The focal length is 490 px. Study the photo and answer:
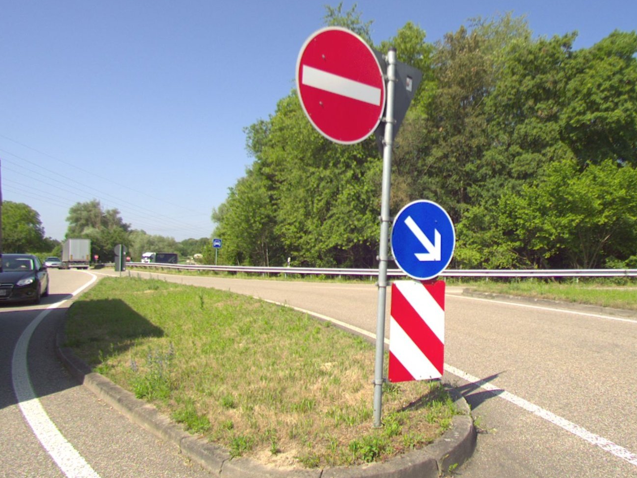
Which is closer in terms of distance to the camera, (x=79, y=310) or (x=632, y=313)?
(x=632, y=313)

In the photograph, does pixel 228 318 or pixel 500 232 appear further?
pixel 500 232

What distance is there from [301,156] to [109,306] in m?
29.3

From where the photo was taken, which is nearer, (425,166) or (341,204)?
(341,204)

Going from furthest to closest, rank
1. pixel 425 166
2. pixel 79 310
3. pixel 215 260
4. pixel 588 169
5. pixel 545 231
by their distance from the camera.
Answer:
pixel 215 260 → pixel 425 166 → pixel 588 169 → pixel 545 231 → pixel 79 310

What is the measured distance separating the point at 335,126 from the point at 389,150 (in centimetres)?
3068

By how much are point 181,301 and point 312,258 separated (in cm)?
2229

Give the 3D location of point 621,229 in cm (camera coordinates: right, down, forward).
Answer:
(1799, -56, 2749)

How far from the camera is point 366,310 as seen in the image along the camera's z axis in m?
12.0

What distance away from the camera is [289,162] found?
1622 inches

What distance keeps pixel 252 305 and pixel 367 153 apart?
22.4 m

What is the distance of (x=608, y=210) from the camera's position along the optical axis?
2544cm

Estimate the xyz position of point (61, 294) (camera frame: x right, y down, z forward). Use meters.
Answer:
(-9.52, 2.03, 19.27)

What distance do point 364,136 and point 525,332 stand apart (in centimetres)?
614

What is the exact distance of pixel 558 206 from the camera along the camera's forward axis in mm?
26470

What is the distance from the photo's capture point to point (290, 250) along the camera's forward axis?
42156mm

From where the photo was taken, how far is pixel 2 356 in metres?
7.51

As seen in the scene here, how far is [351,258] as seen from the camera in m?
36.1

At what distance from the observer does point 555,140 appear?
1209 inches

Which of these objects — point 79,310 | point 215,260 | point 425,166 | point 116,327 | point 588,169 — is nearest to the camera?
point 116,327

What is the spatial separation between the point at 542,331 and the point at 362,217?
23.6 metres

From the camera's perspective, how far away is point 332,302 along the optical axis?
13931mm

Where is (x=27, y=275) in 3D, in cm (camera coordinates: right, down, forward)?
(-836, 103, 1504)
